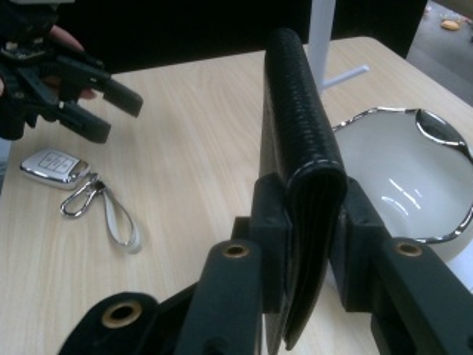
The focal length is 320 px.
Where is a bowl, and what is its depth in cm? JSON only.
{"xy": [408, 157], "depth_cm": 25.7}
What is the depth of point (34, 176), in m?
0.326
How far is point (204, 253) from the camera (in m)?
0.287
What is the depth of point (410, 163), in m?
0.257
